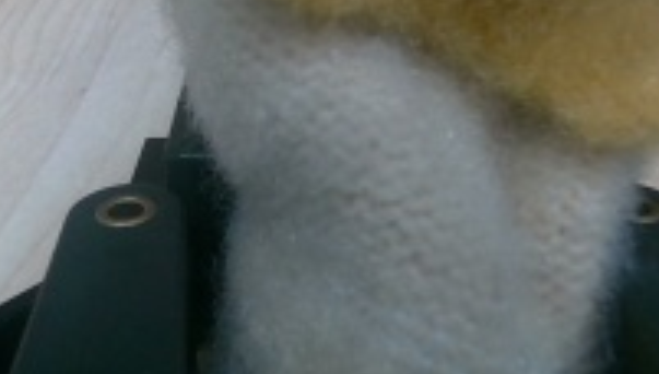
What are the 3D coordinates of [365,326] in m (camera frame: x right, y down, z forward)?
(0.003, 0.012, 0.065)

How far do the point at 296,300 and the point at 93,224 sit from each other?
25 mm

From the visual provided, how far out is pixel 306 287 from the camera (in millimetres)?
68

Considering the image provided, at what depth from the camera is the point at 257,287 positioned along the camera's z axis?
2.81 inches

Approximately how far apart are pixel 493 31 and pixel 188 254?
3.8 centimetres

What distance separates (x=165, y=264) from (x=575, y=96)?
42 millimetres

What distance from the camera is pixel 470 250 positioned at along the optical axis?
0.064 meters

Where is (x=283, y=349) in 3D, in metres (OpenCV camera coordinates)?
(-0.005, 0.015, 0.069)

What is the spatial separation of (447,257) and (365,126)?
1.3 cm

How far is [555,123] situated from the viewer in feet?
0.220

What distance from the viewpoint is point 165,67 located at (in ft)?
0.684

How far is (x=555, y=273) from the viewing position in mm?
70

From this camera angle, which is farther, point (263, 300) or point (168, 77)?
point (168, 77)

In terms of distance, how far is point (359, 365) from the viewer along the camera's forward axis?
0.066m

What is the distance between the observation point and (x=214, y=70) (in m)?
0.067

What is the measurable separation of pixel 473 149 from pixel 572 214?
0.012 m

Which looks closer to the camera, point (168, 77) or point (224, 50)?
point (224, 50)

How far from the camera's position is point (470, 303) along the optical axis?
0.064m

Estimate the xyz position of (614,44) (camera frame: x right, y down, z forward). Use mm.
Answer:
(26, -13, 64)
